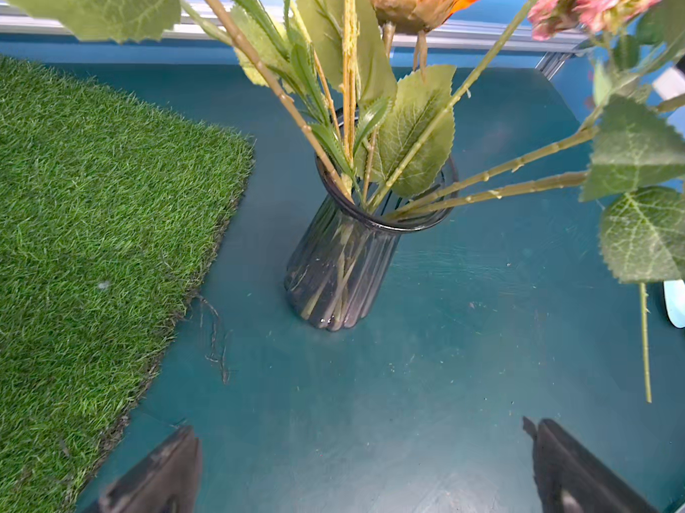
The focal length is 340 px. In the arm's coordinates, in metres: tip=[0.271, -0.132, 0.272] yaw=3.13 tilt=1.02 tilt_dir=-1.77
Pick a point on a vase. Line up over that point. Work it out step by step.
Vase: at (338, 264)
Spot straight below the gripper: (284, 442)
Offset right in the picture ≈ 0.021 m
Offset up in the picture ≈ 0.116 m
Picture right, in the arm's axes = (cos(yaw), sin(yaw)) = (cos(3.13), sin(3.13)) = (-1.000, 0.012)
Picture up, in the arm's axes = (-sin(yaw), cos(yaw)) = (-0.012, -1.000)
Move = offset right × picture right + offset up × picture up = 0.021 × (-1.000, 0.012) + 0.116 × (-0.012, -1.000) = (-0.022, -0.116) m
Goal = tip + move = (0.271, -0.132) + (-0.022, -0.116) = (0.249, -0.248) m
Length of the move = √((-0.022)² + (-0.116)²) = 0.118 m
Lined up to begin with (within 0.02 m)? 0.118 ≥ 0.02, so no
